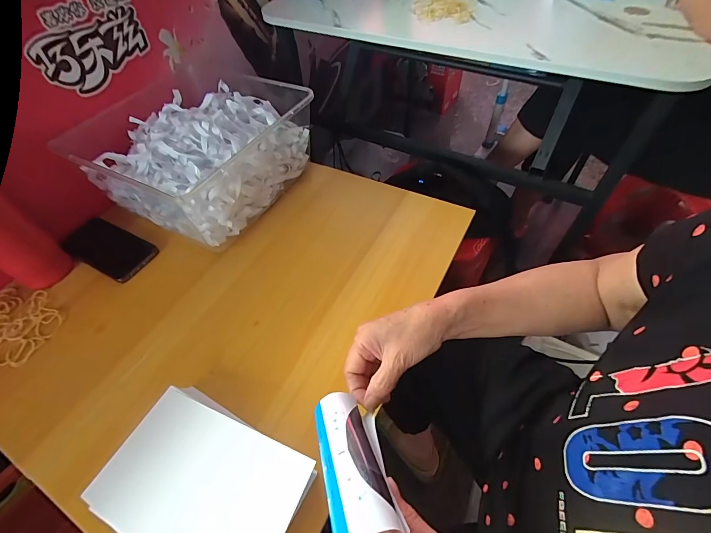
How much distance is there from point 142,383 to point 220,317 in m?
0.121

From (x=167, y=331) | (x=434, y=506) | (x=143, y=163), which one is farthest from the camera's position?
(x=434, y=506)

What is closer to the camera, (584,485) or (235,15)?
(584,485)

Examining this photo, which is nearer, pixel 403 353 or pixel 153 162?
pixel 403 353

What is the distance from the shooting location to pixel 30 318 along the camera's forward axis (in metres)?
0.495

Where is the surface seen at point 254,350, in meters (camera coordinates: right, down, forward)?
(-0.133, 0.111, 0.455)

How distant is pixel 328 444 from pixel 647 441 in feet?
0.696

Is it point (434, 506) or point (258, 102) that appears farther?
point (434, 506)

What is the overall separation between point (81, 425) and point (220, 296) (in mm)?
213

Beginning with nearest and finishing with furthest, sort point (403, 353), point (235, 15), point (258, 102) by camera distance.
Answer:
1. point (403, 353)
2. point (258, 102)
3. point (235, 15)

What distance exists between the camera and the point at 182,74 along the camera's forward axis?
25.61 inches

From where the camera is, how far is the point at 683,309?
23.1 cm

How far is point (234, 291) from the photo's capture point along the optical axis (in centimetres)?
50.8

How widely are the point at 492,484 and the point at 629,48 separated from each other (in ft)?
2.177

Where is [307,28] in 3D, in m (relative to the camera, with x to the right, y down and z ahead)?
(-0.094, -0.463, 0.673)

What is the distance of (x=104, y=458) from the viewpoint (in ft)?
1.249

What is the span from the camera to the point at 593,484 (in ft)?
0.751

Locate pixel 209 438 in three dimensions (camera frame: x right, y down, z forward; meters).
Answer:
(-0.151, 0.178, 0.358)

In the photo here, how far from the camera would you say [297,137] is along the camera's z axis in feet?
1.978

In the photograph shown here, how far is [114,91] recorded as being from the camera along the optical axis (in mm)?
572

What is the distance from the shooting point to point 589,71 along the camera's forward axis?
50.4 centimetres

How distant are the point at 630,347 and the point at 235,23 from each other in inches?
33.81

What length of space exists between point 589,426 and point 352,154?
1179 millimetres
